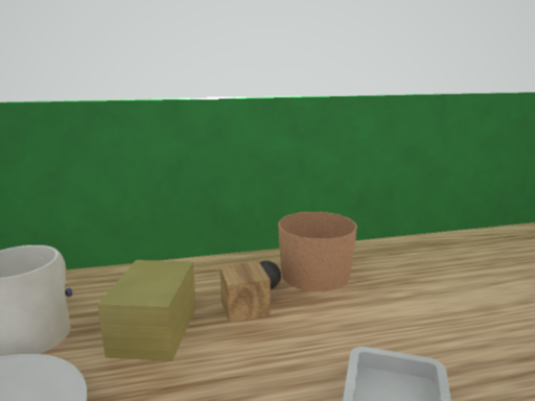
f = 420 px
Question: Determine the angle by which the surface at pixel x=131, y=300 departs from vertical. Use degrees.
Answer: approximately 88 deg

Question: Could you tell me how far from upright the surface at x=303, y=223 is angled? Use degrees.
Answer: approximately 3 deg

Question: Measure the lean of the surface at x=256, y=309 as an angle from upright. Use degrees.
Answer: approximately 0 deg

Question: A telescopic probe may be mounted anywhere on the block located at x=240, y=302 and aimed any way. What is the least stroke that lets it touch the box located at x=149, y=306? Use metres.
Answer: approximately 0.036 meters

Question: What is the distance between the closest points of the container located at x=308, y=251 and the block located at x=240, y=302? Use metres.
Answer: approximately 0.050 meters

